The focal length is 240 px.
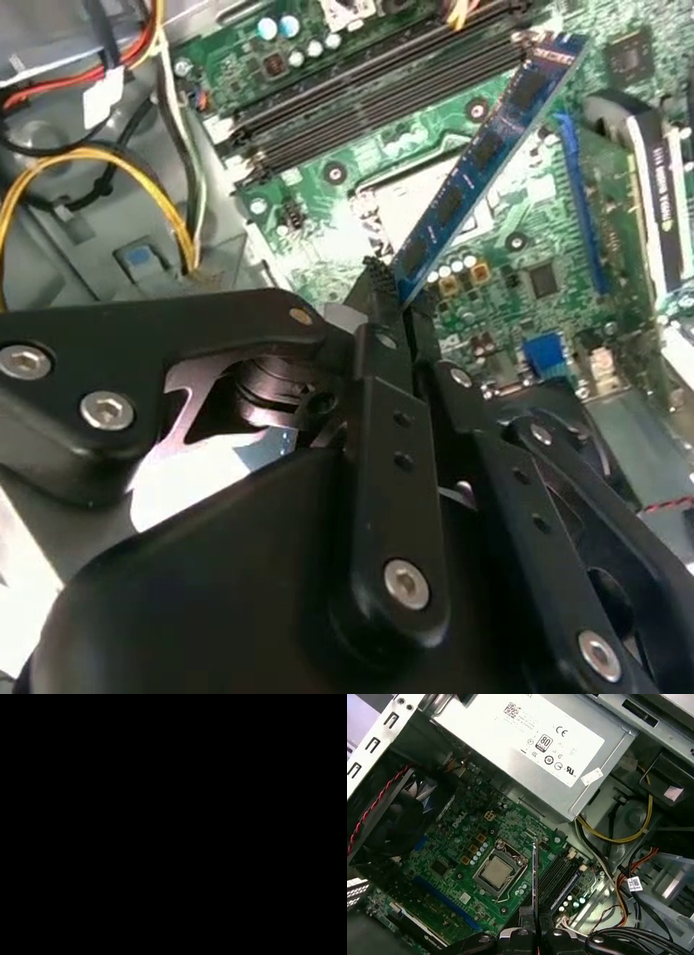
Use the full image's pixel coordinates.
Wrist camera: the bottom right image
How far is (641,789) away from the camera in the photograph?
0.289 meters

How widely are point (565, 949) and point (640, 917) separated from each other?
8.58 inches

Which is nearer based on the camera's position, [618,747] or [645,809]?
[618,747]

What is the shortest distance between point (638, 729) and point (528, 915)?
0.148 m

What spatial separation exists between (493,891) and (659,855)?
20.6cm

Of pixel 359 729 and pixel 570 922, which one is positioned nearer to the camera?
pixel 570 922

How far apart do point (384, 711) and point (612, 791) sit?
271mm

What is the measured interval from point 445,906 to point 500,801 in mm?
153

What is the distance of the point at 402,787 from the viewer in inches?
6.99

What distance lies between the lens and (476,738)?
0.176 m

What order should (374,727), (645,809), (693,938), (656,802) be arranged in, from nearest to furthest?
(374,727)
(693,938)
(656,802)
(645,809)

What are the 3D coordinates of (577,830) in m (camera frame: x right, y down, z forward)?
(0.073, 0.008, 0.302)

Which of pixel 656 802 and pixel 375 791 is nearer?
pixel 375 791

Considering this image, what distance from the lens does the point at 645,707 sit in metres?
0.159

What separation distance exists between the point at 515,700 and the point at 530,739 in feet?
0.104

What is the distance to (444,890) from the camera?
0.318 m

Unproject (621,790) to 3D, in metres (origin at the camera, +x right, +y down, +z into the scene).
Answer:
(0.138, -0.047, 0.317)

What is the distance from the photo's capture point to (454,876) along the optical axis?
31.8 centimetres

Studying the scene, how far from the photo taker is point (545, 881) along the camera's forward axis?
1.000 ft

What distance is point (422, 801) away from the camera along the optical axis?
0.761 feet

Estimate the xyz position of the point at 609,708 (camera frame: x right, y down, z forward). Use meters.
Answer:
(0.063, -0.082, 0.164)

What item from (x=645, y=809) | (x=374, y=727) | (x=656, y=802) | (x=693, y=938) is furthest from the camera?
(x=645, y=809)

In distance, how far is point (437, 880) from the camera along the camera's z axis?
319 millimetres
